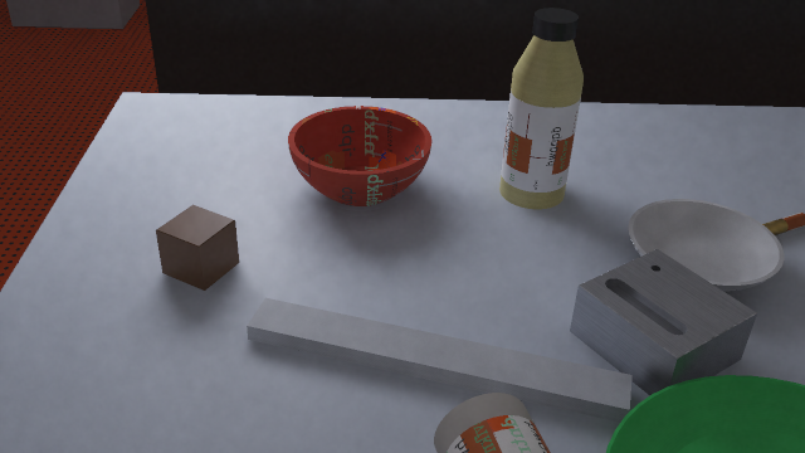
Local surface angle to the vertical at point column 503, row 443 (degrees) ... 84
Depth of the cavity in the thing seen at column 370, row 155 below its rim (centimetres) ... 4.0
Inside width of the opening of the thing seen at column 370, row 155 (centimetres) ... 9.8
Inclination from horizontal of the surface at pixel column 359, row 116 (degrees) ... 81
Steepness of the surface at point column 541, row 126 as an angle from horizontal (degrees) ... 90
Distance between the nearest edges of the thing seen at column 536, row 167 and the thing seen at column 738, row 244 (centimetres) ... 6.1
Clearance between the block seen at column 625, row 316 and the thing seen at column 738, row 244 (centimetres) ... 0.5
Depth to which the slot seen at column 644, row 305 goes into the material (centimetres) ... 0.5
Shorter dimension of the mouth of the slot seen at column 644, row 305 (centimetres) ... 1.3
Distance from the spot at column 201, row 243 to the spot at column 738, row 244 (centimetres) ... 36.7
